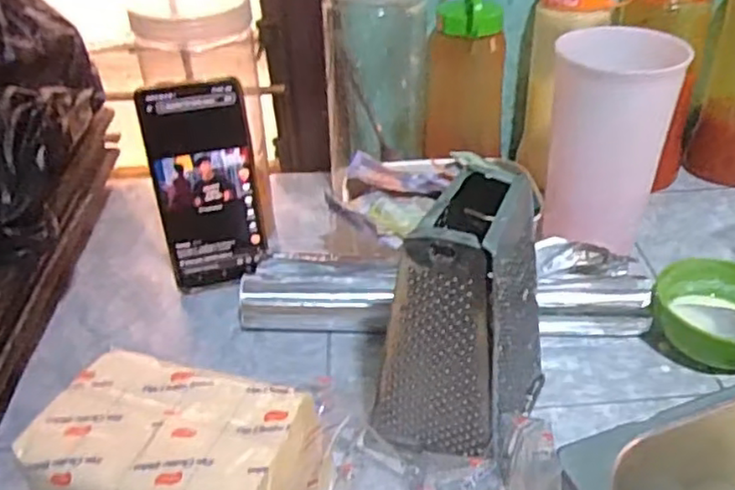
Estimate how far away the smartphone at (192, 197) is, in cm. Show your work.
Edge pixels: (185, 82), (228, 281)
Physical span across the view ≈ 15.8 cm
Span in the image = sqrt((228 - 185)^2 + (281 - 82)^2) = 204 px
Focal length ≈ 670 px
Distance = focal length * physical span / span in the image = 670 * 15.8 / 204 = 51.9 cm
